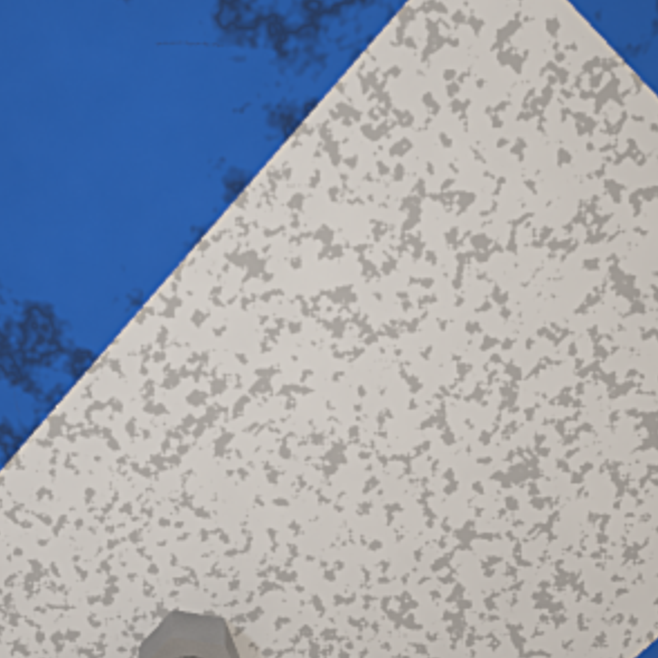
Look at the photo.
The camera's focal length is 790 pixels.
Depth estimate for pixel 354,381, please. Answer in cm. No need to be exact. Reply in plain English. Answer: Estimated at 26 centimeters.
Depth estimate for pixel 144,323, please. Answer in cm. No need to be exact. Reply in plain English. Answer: Estimated at 25 centimeters.
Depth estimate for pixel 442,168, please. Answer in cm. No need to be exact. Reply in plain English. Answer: Estimated at 25 centimeters.
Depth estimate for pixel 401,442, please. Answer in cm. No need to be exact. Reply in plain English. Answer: Estimated at 27 centimeters.
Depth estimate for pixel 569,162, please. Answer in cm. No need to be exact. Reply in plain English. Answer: Estimated at 26 centimeters.
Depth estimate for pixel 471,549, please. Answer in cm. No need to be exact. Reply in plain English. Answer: Estimated at 28 centimeters.
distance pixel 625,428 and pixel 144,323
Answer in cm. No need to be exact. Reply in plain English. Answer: That's roughly 16 centimeters.
